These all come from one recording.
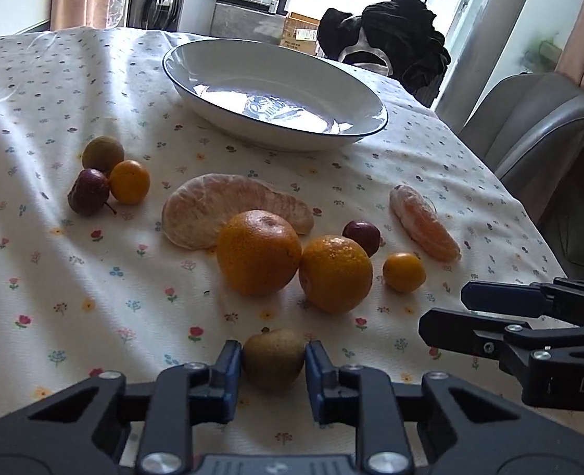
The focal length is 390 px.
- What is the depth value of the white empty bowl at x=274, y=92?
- 15.0 in
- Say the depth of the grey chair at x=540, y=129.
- 32.2 in
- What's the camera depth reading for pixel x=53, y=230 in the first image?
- 6.9 in
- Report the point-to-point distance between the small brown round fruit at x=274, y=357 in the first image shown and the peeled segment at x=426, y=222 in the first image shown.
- 6.3 in
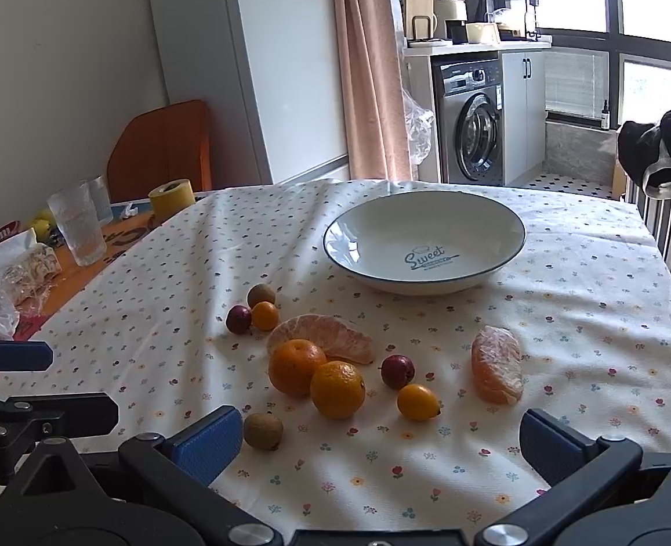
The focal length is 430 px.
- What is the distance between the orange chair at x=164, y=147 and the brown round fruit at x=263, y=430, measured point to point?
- 49.8 in
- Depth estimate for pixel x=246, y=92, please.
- 45.0 in
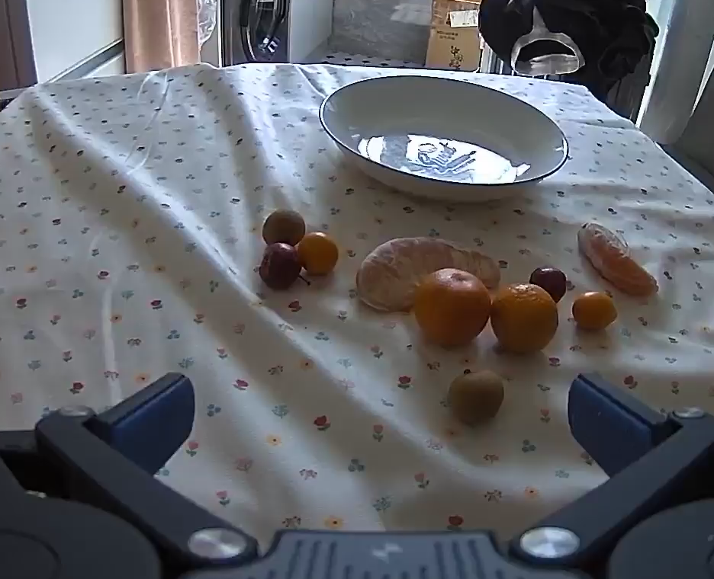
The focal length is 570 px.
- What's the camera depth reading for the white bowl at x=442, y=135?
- 19.7 in
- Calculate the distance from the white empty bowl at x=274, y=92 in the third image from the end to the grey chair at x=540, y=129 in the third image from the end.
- 31.4 in
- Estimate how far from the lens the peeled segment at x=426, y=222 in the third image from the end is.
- 10.3 in
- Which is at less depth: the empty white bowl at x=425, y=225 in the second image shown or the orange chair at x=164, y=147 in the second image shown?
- the empty white bowl
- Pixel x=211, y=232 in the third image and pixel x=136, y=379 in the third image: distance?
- 5.2 in
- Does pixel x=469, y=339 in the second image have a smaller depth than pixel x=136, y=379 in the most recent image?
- no
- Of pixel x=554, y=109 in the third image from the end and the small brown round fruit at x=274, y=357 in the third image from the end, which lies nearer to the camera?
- the small brown round fruit at x=274, y=357 in the third image from the end
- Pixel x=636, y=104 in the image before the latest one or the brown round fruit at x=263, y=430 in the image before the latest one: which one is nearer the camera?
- the brown round fruit at x=263, y=430 in the image before the latest one
